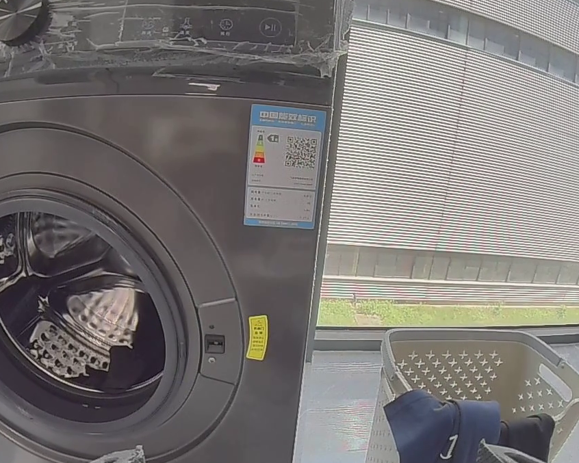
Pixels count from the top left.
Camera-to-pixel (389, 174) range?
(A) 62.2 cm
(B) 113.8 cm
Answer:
B
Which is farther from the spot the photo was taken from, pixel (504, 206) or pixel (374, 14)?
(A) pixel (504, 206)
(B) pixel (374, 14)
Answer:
A
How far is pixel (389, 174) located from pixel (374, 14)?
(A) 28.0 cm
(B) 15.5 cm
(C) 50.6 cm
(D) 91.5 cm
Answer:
C
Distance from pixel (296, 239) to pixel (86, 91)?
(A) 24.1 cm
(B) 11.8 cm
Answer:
A
